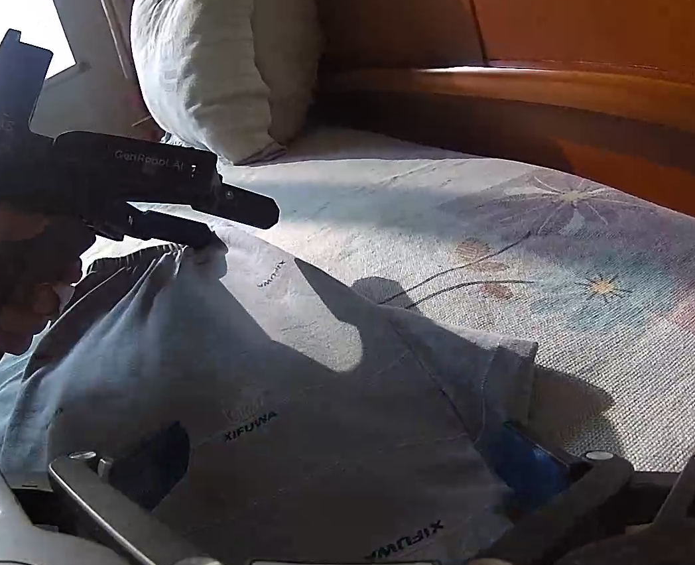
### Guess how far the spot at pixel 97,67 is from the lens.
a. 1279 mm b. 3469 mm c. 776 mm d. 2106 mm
d

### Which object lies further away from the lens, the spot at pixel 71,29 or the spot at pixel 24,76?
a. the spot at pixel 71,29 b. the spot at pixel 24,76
a

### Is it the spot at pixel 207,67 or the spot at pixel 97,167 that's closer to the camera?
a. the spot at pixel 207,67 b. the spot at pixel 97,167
b

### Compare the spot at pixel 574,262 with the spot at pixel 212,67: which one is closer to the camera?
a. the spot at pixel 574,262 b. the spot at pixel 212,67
a

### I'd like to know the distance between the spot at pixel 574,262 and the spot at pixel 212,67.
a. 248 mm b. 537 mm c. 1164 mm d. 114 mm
b

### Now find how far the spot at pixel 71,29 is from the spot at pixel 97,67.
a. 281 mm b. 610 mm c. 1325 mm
a

